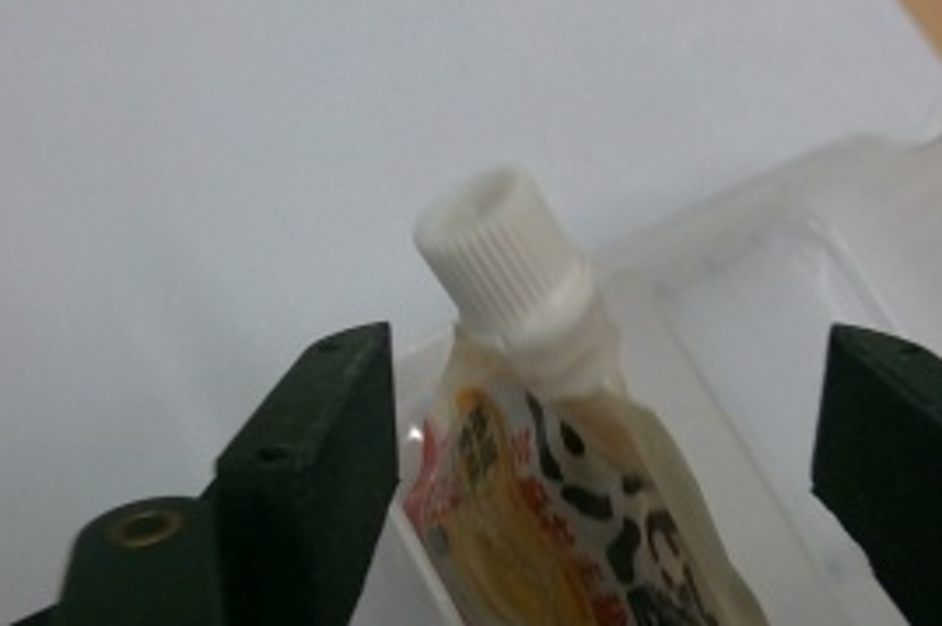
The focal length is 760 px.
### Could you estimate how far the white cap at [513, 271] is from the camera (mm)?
92 mm

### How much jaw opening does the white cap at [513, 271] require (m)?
0.018 m

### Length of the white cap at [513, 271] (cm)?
3.1 cm

